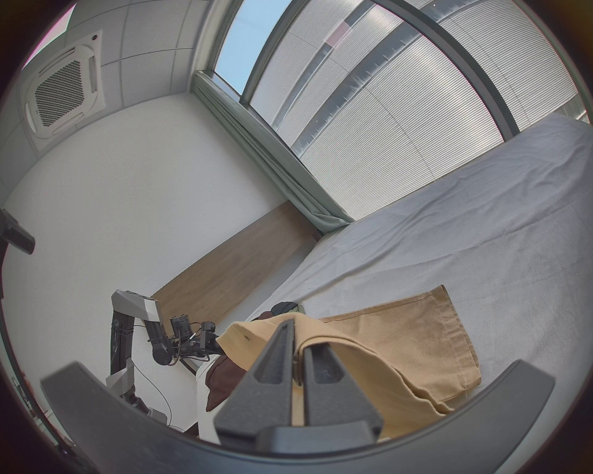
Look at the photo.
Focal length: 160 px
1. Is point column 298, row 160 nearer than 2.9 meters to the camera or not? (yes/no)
yes
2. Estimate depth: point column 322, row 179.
1.28 meters
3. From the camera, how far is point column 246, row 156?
1.44 meters
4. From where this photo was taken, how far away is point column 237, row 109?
1.19 meters
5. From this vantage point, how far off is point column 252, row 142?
1.30 meters
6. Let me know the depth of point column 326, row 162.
1.19 meters
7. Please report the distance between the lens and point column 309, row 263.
1.08 meters
